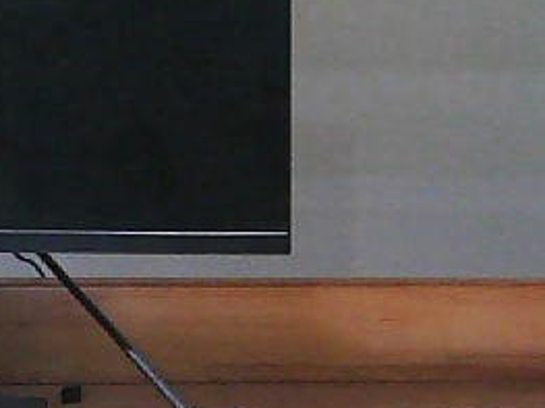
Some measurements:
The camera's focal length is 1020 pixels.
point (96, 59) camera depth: 57.7 centimeters
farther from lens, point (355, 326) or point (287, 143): point (355, 326)
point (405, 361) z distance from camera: 79.2 centimeters
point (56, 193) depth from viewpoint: 59.0 centimeters
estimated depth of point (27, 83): 58.1 centimeters
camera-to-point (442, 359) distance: 79.1 centimeters
